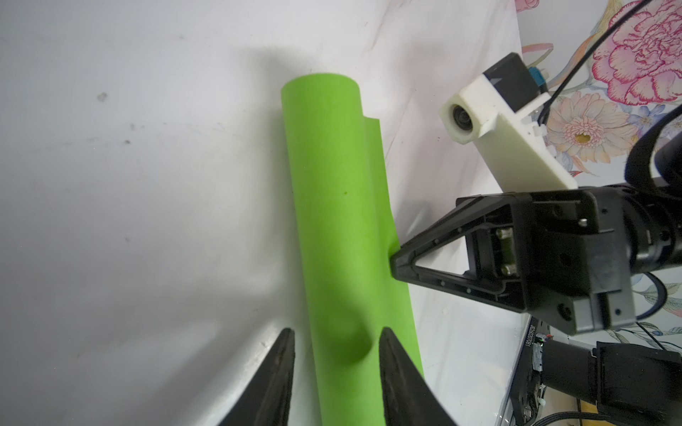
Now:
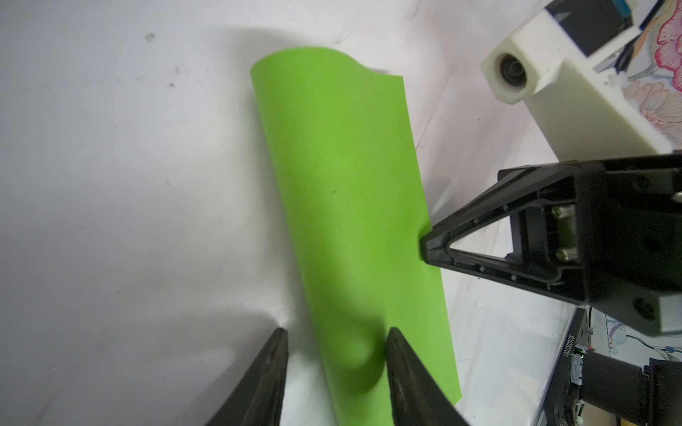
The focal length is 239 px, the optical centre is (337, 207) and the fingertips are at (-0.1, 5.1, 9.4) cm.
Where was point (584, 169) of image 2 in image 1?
[517, 199]
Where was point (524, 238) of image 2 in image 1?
[476, 255]
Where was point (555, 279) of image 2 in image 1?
[500, 291]
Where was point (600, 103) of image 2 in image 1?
[526, 148]
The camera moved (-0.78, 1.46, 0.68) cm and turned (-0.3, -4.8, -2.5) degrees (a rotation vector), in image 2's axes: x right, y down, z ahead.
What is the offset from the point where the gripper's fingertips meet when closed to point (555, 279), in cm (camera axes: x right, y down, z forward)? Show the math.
In image 1: (500, 291)
Lens distortion: small
Corrected for the turn = (500, 291) rotated by (0.3, 4.8, 2.5) degrees = (527, 303)
Disparity in x = 527 - 555 = -28 px
Pixels from centre = 527 - 337 = 190 px
Depth = (focal length × move right - pixels from centre × move ahead) / disparity = (239 × (-0.78) - 190 × 0.68) / (-28) = (-186.42 - 129.2) / (-28) = -315.62 / (-28) = 11.3 cm
Right of the camera ≈ 10.3 cm
Down from the camera ≈ 3.2 cm
From the fingertips = (right, down, depth) - fingertips = (10.3, 3.2, 11.3) - (-0.1, 5.1, 9.4) = (10.4, -1.9, 1.9) cm
Would closing now pinch that exact spot? no
